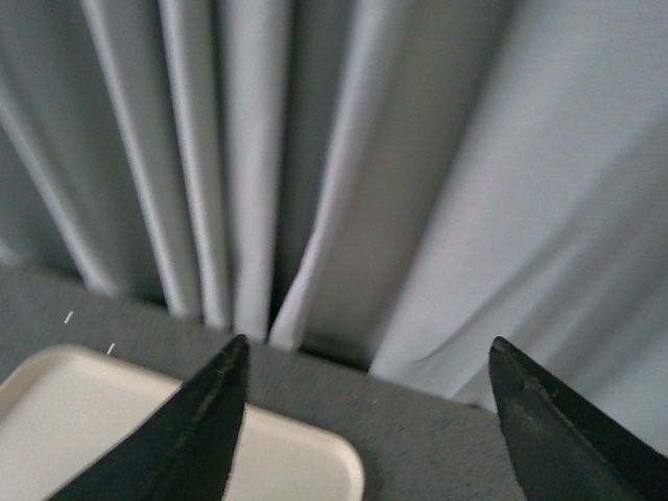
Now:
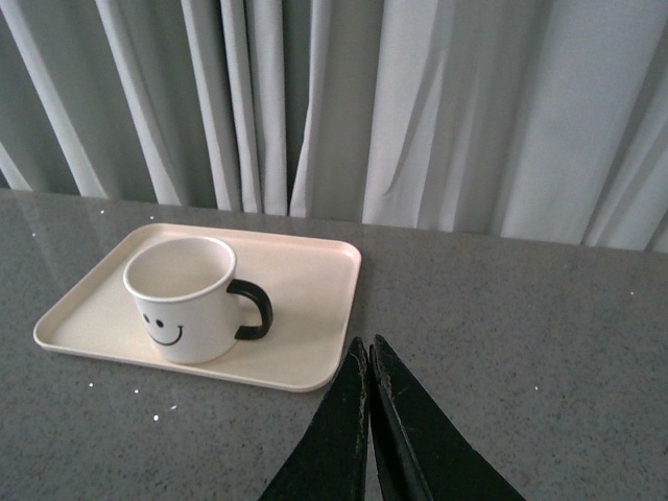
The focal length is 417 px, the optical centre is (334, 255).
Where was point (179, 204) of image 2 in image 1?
[114, 292]
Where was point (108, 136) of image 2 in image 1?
[12, 185]
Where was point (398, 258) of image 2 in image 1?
[418, 472]
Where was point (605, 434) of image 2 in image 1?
out of view
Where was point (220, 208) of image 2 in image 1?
[172, 310]
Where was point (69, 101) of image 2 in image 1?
out of view
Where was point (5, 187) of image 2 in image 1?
out of view
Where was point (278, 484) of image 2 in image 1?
on the gripper
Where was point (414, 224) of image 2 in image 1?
[449, 395]
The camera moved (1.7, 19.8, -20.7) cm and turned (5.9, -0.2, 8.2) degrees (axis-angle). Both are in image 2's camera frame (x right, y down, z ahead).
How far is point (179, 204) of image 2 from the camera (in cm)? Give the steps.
Same point in image 1: (114, 292)
Lens distortion: small
Without the rotation = (114, 292) rotated by (-5.9, 0.2, -8.2) degrees = (123, 367)
Shift in y = 367 - 204 = 163 px
Pixels from centre = 367 - 255 = 112 px
Depth = (focal length × move down - pixels from centre × move ahead) / shift = (417 × 19.8 - 112 × (-20.7)) / 163 = (8256.6 - (-2318.4)) / 163 = 10575 / 163 = 64.9 cm
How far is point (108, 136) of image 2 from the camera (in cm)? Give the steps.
Same point in image 1: (12, 185)
Lens distortion: small
Without the rotation = (12, 185) rotated by (-5.9, 0.2, -8.2) degrees = (13, 274)
Shift in y = 274 - 136 = 138 px
Pixels from centre = 274 - 255 = 19 px
Depth = (focal length × move down - pixels from centre × move ahead) / shift = (417 × 19.8 - 19 × (-20.7)) / 138 = (8256.6 - (-393.3)) / 138 = 8649.9 / 138 = 62.7 cm
